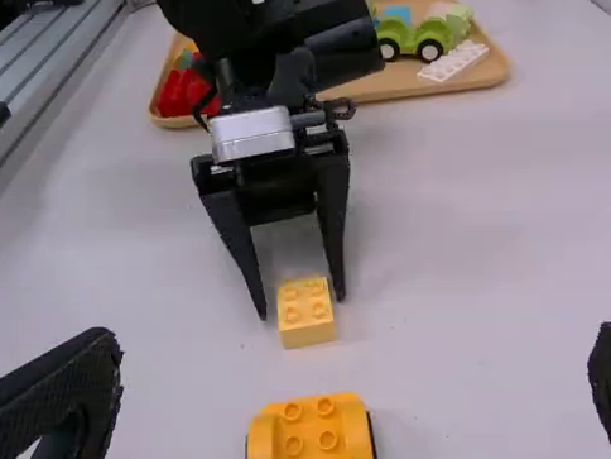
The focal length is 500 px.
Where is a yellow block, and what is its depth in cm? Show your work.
Location: (304, 299)
Edge pixels: (299, 280), (310, 344)
Apparent size = √((310 - 299)² + (344 - 280)²) = 65 px
True size ≈ 3.8 cm
Depth = focal length · true size / apparent size = 500 · 3.8 / 65 = 29.2 cm
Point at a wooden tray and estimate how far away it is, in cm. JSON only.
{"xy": [397, 82], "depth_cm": 52.3}
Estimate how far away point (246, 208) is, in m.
0.33
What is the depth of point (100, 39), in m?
0.66
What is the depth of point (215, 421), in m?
0.26
